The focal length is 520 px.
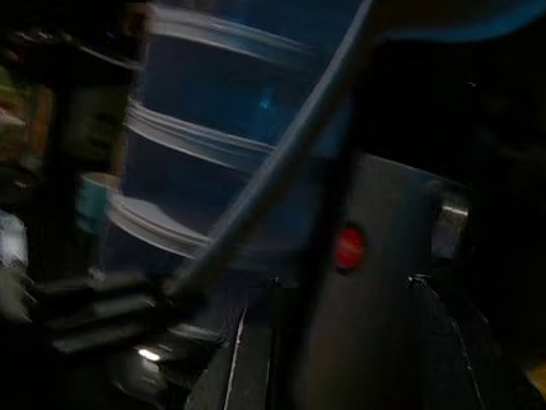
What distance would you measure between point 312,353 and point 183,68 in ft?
1.018

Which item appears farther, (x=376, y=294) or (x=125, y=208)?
(x=125, y=208)

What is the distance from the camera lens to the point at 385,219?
1.358 ft

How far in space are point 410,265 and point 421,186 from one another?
0.211ft

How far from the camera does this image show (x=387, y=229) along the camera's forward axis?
412 mm

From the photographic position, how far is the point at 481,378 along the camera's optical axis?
2.89 inches

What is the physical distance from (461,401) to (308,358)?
1.331 feet

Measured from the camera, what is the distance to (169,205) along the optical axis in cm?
56.1

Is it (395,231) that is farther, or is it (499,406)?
(395,231)

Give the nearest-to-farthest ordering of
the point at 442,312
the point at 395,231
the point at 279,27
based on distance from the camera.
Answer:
the point at 442,312
the point at 395,231
the point at 279,27

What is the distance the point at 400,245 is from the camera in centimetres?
40.6

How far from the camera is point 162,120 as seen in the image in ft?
1.786

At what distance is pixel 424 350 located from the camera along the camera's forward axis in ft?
0.315

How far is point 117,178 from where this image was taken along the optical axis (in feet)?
1.954

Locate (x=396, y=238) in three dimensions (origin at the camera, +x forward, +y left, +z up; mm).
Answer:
(408, -100, -27)

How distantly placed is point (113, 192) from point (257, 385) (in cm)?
55.4

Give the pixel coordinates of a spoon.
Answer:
(299, 130)

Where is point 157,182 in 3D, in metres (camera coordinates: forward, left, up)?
(0.565, 0.124, 0.024)
